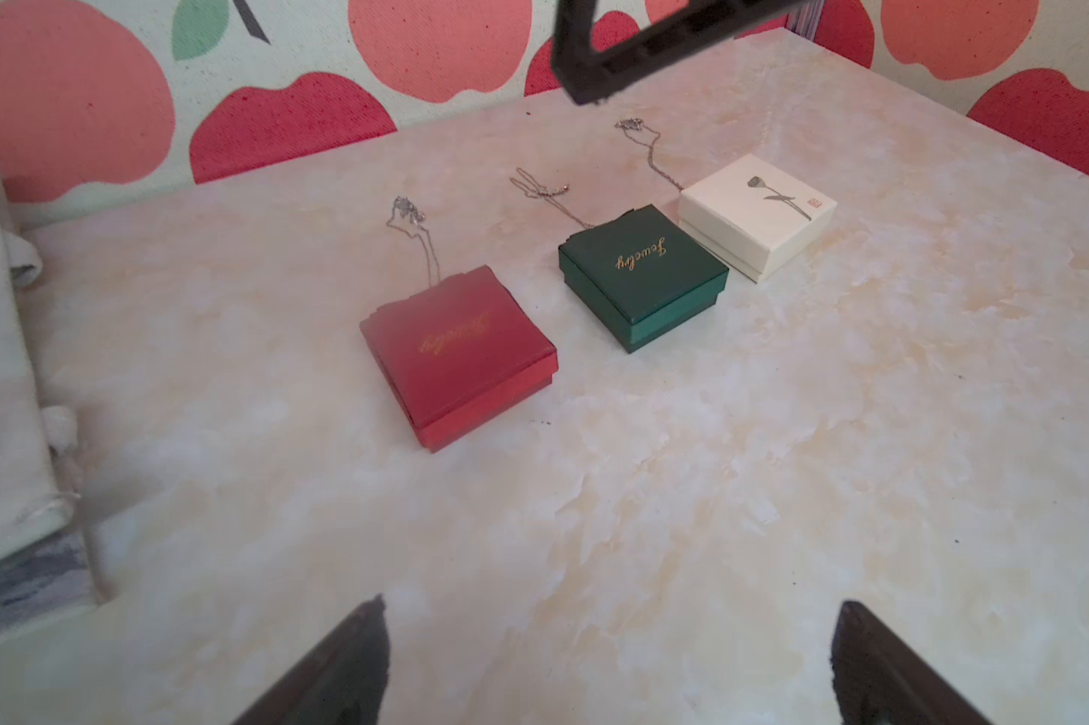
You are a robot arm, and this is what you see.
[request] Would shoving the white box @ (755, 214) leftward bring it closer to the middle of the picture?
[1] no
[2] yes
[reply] 2
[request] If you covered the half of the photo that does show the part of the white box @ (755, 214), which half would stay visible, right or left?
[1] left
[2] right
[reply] 1
